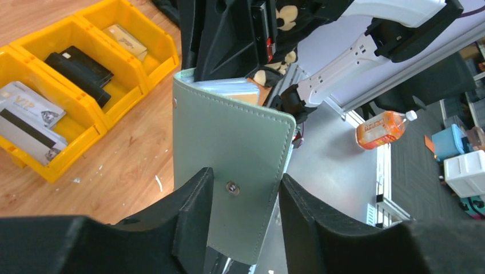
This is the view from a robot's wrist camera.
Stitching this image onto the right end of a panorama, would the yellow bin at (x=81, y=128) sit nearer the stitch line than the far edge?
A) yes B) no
A) yes
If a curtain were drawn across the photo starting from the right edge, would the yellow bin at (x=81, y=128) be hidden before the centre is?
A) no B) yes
A) no
